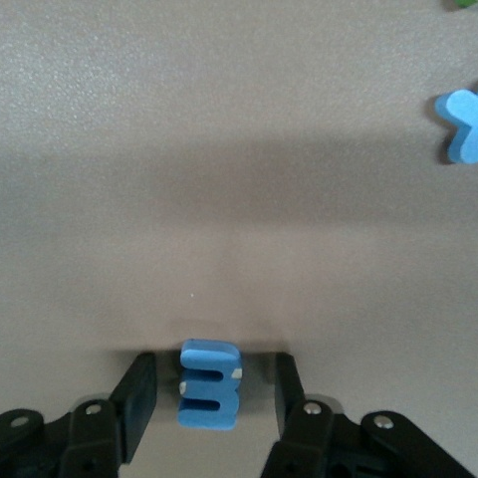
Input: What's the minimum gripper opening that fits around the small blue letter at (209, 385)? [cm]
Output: 2.3cm.
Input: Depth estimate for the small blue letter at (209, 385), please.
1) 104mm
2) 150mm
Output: 2
